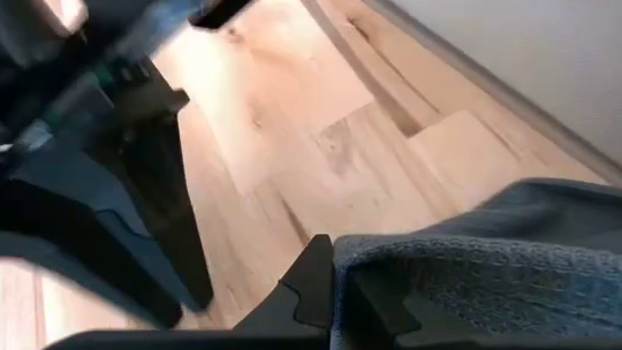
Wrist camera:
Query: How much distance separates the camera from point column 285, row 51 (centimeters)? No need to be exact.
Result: around 24 centimeters
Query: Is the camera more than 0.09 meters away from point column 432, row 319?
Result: no
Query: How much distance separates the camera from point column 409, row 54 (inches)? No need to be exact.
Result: around 8 inches
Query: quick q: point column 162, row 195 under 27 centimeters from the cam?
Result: yes
